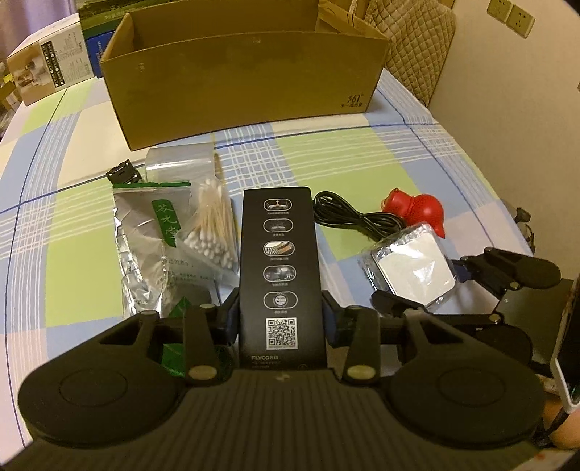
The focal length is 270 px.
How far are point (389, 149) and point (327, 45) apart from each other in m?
0.164

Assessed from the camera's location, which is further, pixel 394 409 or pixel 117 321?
pixel 117 321

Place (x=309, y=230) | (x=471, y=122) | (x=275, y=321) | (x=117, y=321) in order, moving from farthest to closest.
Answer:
(x=471, y=122) → (x=117, y=321) → (x=309, y=230) → (x=275, y=321)

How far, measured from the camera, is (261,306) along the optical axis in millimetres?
129

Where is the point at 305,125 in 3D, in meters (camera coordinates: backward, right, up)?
(-0.339, 0.030, 0.138)

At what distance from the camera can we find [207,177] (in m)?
0.261

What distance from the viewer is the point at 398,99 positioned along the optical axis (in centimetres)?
41.2

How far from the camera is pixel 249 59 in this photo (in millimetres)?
238

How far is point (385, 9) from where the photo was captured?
52.3 cm

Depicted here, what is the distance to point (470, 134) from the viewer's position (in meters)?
0.743

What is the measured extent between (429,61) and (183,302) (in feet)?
3.261

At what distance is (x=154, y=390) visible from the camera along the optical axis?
0.049 meters

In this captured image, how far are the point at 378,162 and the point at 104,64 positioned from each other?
0.331 m

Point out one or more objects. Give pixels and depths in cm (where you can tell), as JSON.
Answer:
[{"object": "clear plastic roll", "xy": [179, 161]}, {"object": "checked tablecloth", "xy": [363, 152], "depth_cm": 32.8}, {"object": "open cardboard box", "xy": [247, 80], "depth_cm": 26.2}, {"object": "tall black box", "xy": [277, 261], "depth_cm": 14.2}, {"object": "small black clip", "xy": [123, 174], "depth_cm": 25.0}, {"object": "silver foil pouch", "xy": [145, 246], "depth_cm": 19.0}]

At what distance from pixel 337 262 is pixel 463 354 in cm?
18.7

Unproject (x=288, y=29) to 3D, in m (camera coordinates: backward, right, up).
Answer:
(-0.392, 0.010, 0.362)

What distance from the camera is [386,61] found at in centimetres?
67.5

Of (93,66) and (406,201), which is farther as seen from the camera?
(93,66)
